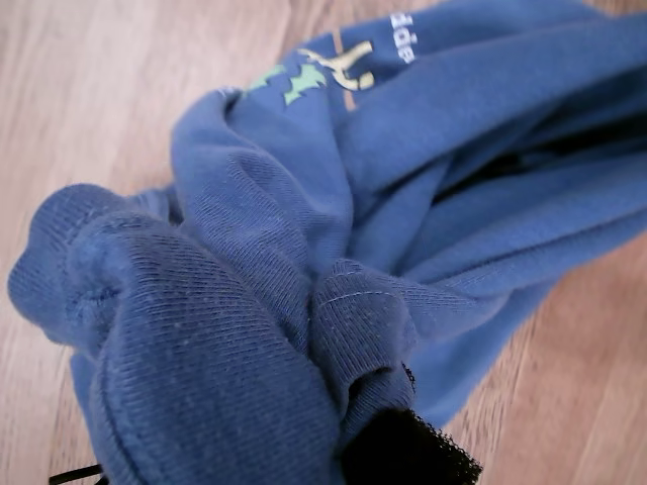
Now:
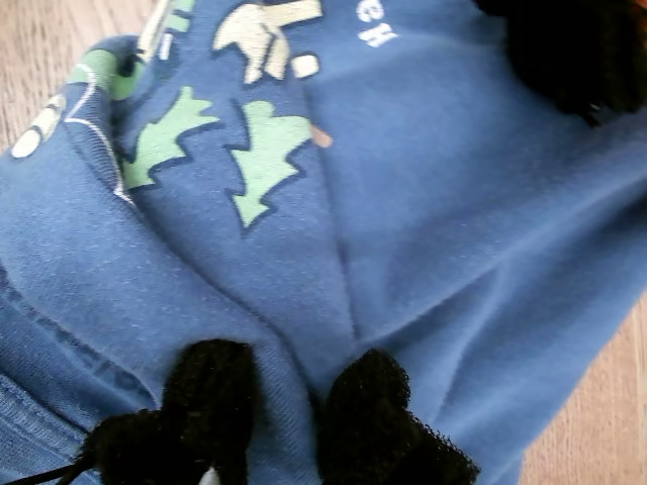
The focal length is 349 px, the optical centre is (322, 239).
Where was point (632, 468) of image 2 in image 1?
out of view
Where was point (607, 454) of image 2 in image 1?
out of view
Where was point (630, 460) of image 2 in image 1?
out of view
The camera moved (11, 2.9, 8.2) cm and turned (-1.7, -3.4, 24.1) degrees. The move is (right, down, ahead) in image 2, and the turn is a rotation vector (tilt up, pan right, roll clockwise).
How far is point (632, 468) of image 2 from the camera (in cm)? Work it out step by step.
Same point in image 1: out of view, so can't triangulate
Depth by eye ≈ 18.2 cm
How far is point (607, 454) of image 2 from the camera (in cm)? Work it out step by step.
Same point in image 1: out of view, so can't triangulate
Depth by eye ≈ 17.8 cm
